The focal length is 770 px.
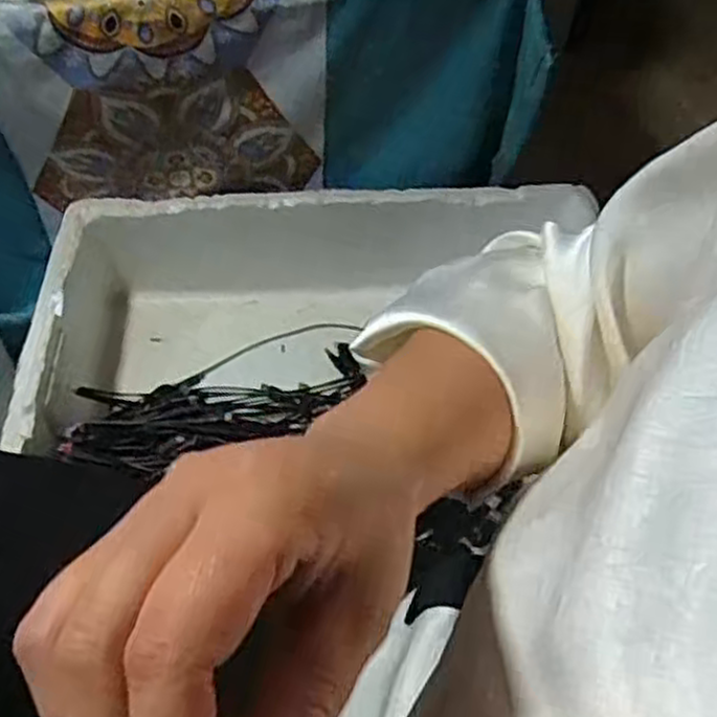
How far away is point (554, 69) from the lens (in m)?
0.75

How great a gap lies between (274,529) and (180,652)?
1.29 inches

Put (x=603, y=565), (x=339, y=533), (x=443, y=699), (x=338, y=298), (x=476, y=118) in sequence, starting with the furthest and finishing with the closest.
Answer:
(x=338, y=298) > (x=476, y=118) > (x=443, y=699) > (x=603, y=565) > (x=339, y=533)

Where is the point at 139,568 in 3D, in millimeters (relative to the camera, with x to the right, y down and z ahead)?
(-50, 48, 179)

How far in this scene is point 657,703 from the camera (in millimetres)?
216

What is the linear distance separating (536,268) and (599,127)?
536mm

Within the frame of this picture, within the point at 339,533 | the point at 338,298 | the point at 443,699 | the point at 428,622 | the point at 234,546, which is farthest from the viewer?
the point at 338,298

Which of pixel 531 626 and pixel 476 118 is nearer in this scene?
pixel 531 626

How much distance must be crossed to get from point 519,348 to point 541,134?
0.55 metres

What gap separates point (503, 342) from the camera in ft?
1.10

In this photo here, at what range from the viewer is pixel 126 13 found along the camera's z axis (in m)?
0.63

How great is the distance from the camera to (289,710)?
0.18 m

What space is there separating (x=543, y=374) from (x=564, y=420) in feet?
0.08

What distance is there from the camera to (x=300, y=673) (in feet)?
0.61

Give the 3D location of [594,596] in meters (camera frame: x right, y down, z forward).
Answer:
(0.068, 0.068, 0.236)

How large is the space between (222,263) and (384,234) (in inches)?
7.82

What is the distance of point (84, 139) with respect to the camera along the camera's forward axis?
2.379ft

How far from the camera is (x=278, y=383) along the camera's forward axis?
2.784 ft

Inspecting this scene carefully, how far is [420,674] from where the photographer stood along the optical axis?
1.171 feet

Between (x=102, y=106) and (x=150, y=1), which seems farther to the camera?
(x=102, y=106)

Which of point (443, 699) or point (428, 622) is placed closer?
point (443, 699)

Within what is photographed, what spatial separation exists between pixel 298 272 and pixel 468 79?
0.30 metres

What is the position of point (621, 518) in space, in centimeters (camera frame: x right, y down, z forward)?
(7.8, 4.7, 24.1)
